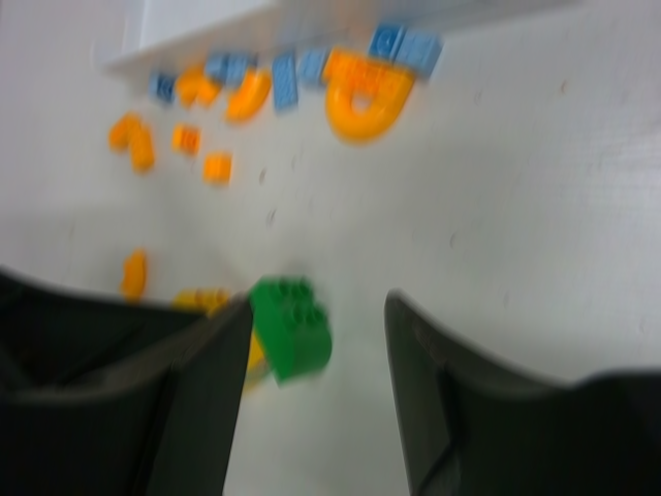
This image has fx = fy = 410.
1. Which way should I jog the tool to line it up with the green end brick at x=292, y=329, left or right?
left
